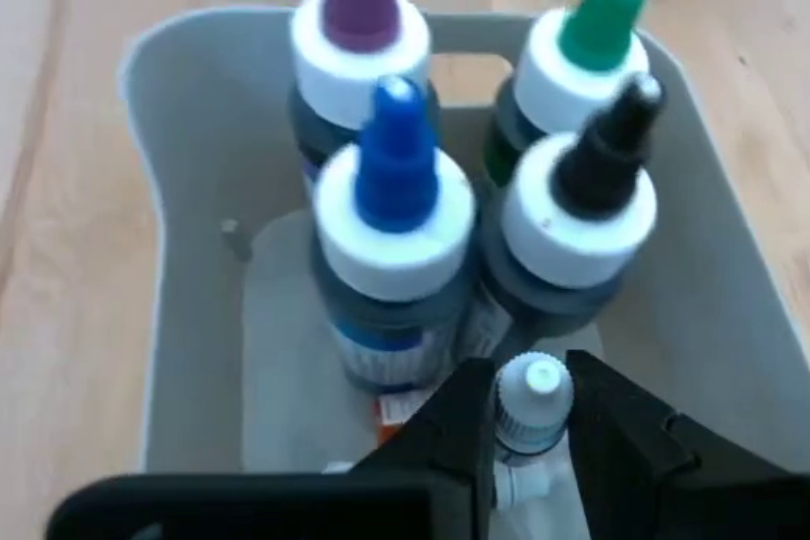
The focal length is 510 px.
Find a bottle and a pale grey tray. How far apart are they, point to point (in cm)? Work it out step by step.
Bottle: pixel (568, 220), depth ~ 9.1 cm
Pale grey tray: pixel (256, 408), depth ~ 16.0 cm
Difference across the image ~ 10.0 cm
Depth difference = 16.0 - 9.1 = 6.9 cm
Distance = sqrt(difference across the image**2 + depth difference**2) = sqrt(10.0**2 + 6.9**2) = 12.1 cm
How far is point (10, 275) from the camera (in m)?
0.17
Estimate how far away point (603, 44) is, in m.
0.10
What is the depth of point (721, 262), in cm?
13.0
